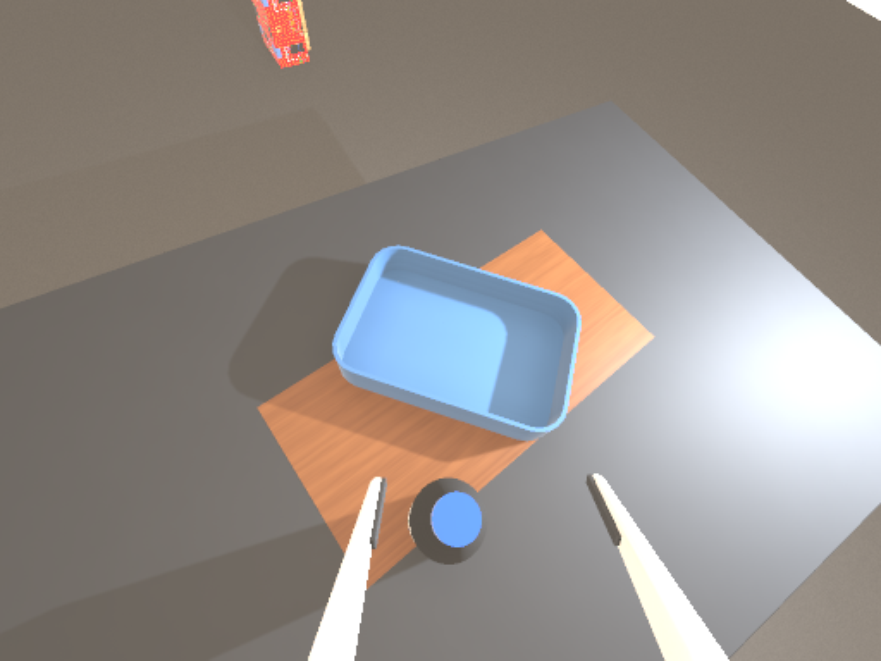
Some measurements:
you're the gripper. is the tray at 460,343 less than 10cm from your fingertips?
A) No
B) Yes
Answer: A
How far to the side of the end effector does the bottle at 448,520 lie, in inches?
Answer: Left: 0.5in
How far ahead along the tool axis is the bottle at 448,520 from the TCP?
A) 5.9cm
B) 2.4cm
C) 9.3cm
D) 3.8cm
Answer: A
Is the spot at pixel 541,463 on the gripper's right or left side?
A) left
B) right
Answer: B
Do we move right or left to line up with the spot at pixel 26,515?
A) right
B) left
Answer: B
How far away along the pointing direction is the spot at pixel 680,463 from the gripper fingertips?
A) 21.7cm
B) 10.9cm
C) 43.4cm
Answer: A
